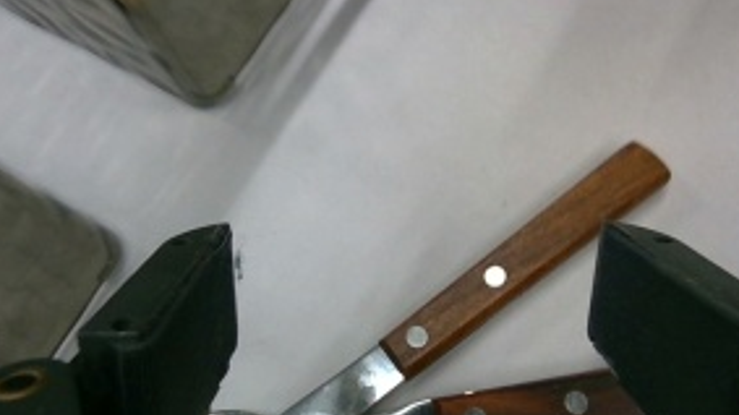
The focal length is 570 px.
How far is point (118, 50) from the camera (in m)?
0.182
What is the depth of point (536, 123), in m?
0.181
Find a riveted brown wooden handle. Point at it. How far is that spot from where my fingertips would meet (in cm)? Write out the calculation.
Where the fingertips would meet: pixel (421, 252), depth ≈ 11.2 cm
Riveted brown wooden handle: pixel (630, 173), depth ≈ 16.3 cm
Forward = object depth - fingertip depth = 16.3 - 11.2 = 5.1 cm
Right of the fingertips ≈ 6.5 cm
Down from the fingertips ≈ -2.0 cm
Total distance = sqrt(forward^2 + right^2 + down^2) = sqrt(5.1^2 + 6.5^2 + (-2.0)^2) = 8.5 cm
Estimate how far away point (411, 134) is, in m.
0.184
